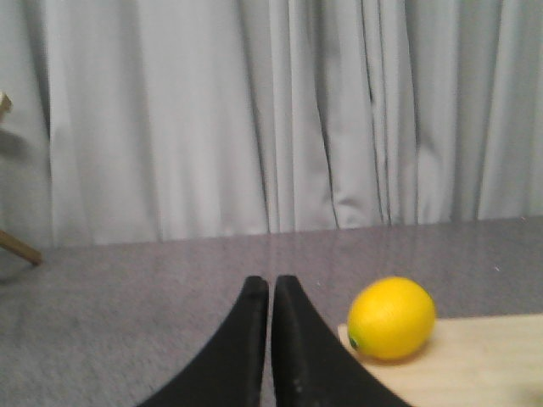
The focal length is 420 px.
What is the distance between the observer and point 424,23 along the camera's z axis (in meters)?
0.69

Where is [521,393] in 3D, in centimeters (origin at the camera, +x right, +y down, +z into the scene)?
(20.5, 17.0, 34.6)

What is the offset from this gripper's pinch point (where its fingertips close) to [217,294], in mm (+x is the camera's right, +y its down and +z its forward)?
(-73, 112, 445)

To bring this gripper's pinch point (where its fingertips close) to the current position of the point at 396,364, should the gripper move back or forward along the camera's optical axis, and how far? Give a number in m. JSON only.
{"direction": "forward", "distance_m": 0.267}

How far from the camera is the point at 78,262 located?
678mm

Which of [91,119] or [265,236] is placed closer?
[91,119]

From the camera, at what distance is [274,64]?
67.0 cm

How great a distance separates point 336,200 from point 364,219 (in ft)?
0.20

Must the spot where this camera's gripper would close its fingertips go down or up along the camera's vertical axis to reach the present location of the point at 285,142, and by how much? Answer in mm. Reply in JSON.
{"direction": "up", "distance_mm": 109}

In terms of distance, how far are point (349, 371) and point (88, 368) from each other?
1.459ft

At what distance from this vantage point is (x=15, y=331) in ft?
1.66

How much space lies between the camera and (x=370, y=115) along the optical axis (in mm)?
702

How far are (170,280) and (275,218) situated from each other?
0.23 metres

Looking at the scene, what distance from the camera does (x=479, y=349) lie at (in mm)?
401

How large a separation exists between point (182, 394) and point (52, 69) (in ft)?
2.33

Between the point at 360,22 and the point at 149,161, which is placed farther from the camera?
the point at 149,161

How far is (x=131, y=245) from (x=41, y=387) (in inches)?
13.26

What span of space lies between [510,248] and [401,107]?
0.911 ft

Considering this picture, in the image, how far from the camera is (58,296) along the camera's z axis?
57.9 cm

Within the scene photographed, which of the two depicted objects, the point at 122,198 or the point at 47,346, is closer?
the point at 47,346

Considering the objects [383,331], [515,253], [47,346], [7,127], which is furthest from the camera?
[7,127]

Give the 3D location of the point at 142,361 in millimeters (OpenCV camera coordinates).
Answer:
(-136, 183, 441)

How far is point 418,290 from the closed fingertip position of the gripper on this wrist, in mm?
311

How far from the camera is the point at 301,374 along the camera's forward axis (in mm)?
70

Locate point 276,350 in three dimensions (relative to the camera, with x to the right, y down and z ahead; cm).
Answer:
(0.1, 3.8, 9.6)

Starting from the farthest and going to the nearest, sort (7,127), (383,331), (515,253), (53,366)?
(7,127) → (515,253) → (53,366) → (383,331)

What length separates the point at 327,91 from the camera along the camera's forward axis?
726mm
